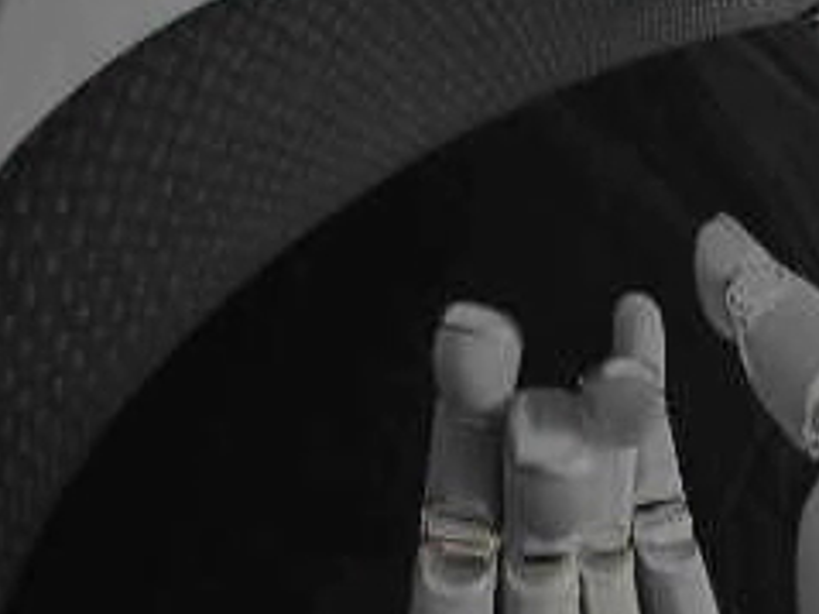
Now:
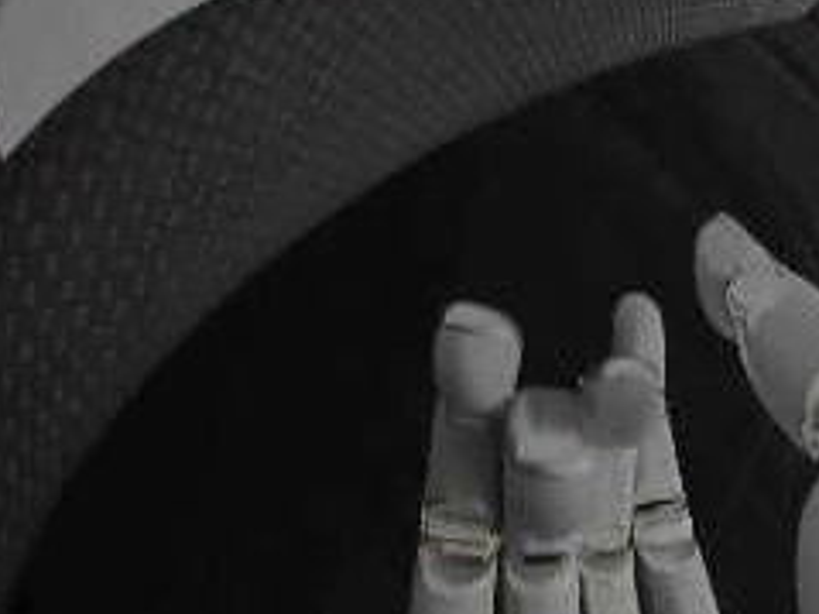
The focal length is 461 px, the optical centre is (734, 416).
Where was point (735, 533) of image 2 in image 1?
[734, 533]
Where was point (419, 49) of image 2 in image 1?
[410, 53]
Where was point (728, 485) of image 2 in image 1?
[724, 486]
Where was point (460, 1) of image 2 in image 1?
[451, 4]
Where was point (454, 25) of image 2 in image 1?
[444, 28]
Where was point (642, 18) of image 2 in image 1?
[635, 20]
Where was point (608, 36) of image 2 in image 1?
[601, 37]
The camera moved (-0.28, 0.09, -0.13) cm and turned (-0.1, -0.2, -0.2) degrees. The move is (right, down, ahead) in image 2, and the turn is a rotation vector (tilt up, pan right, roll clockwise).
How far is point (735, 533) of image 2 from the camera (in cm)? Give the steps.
In image 1: (734, 533)
Lens distortion: too large to triangulate
Depth ≈ 70.8 cm
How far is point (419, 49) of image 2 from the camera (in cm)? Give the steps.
In image 1: (410, 53)
Lens distortion: too large to triangulate
Depth ≈ 15.4 cm
